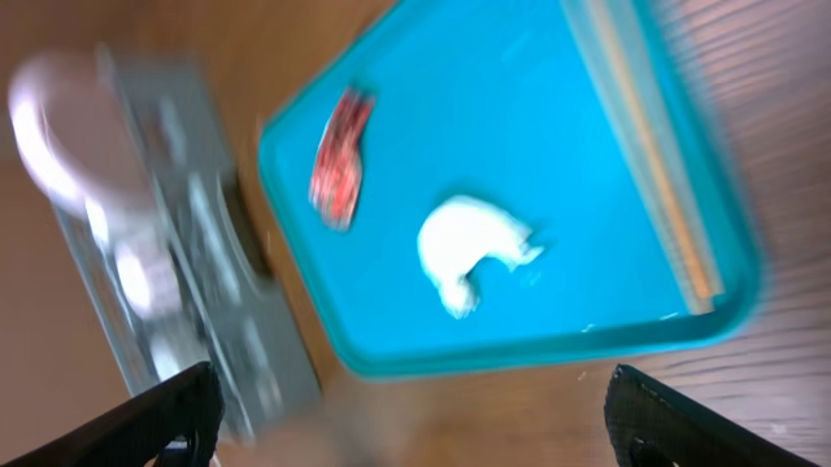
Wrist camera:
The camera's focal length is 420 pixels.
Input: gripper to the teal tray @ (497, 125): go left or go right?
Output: right
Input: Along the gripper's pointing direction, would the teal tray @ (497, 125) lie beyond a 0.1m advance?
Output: Yes
